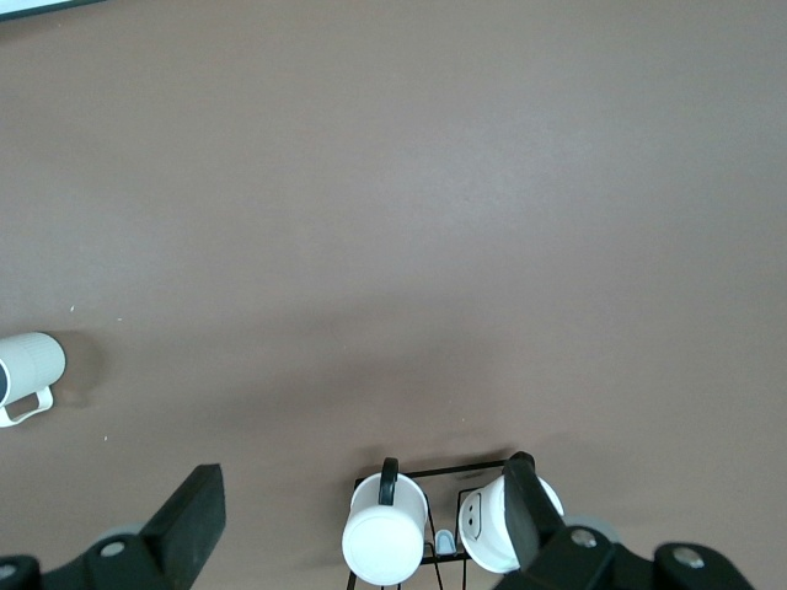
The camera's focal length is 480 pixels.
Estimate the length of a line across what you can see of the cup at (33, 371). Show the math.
Physical size ≈ 11.3 cm
Endpoints: (33, 332), (33, 416)
Apparent size = 416 − 332 = 84 px
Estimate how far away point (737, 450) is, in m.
0.61
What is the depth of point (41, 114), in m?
0.60
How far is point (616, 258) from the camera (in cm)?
58.7
